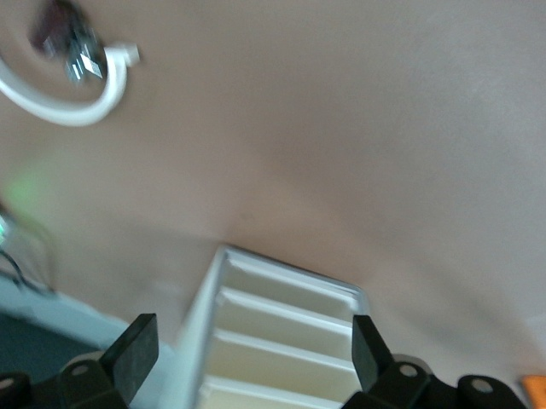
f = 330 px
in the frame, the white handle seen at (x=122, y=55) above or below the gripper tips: above
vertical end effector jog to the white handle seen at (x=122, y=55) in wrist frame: up: 20.9 cm
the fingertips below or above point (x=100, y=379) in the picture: above
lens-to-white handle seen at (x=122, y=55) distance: 35.2 cm
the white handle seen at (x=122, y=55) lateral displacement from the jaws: left: 15.5 cm
